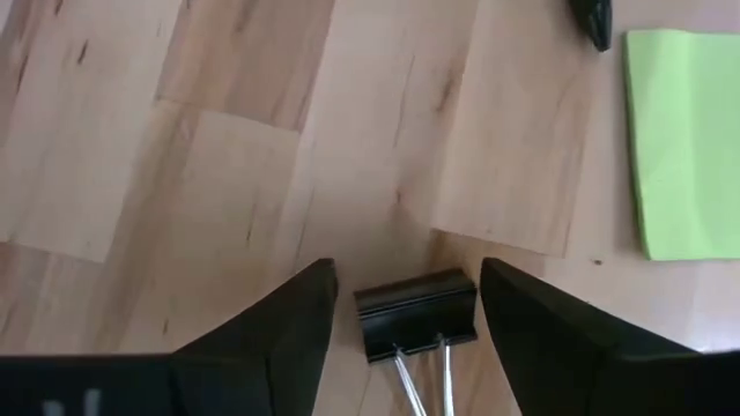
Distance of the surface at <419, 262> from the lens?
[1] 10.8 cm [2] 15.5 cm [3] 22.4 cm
[1]
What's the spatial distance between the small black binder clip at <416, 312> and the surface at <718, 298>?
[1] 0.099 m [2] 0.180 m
[1]
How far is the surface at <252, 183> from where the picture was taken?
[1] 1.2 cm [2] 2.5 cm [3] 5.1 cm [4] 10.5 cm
[4]
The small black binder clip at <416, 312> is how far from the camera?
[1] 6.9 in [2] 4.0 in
[2]
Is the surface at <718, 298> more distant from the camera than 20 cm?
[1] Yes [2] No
[2]
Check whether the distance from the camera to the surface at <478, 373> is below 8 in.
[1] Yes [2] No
[1]
